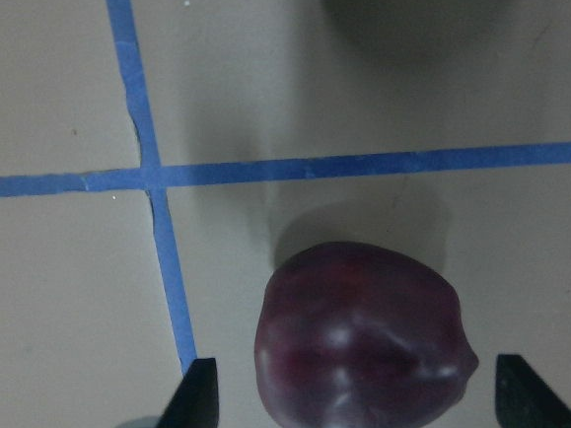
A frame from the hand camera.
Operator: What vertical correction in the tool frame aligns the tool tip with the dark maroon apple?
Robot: That's 0.003 meters up, gripper frame.
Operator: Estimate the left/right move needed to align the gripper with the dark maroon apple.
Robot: Approximately 0.004 meters to the right.
